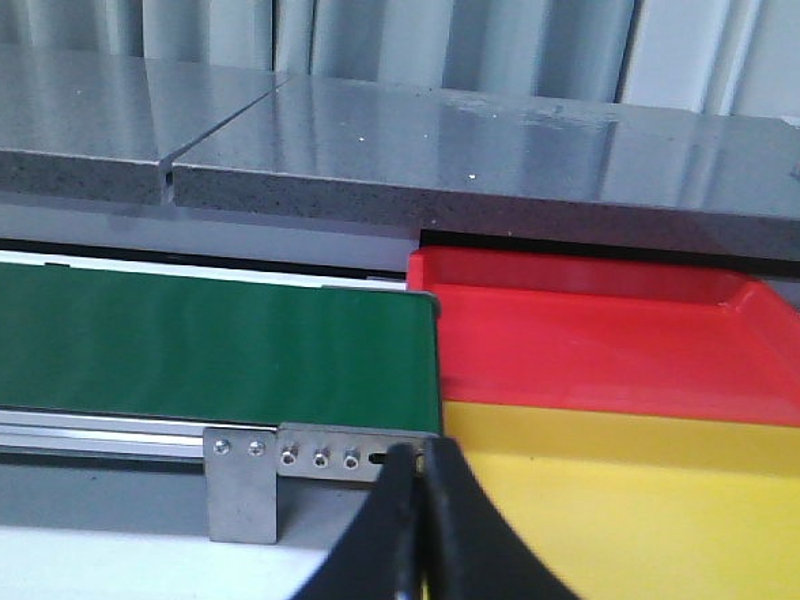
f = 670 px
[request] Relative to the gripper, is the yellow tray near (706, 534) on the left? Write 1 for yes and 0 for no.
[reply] 0
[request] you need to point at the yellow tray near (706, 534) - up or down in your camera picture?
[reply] Down.
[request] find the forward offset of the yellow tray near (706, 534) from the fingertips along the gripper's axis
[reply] 20.0 cm.
